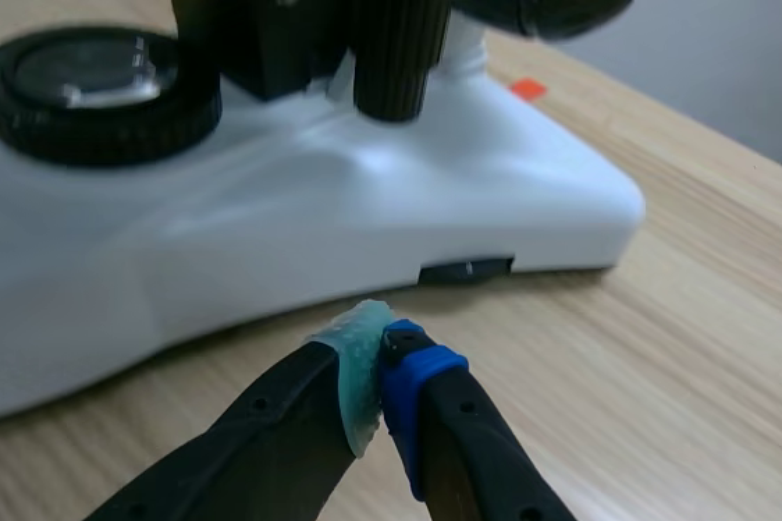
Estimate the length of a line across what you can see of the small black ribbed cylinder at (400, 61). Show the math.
True span ≈ 2.3 cm
Edges: (356, 61), (437, 61)
Apparent span = 437 − 356 = 81 px
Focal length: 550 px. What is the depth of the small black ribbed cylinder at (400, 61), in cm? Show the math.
Distance from the camera = focal length × true span ÷ apparent span = 550 × 2.3 ÷ 81 = 15.6 cm
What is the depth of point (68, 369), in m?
0.163
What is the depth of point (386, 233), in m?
0.201
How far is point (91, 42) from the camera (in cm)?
16.5
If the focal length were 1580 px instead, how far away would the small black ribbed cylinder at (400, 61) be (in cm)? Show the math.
Distance from the camera = focal length × true span ÷ apparent span = 1580 × 2.3 ÷ 81 = 44.9 cm
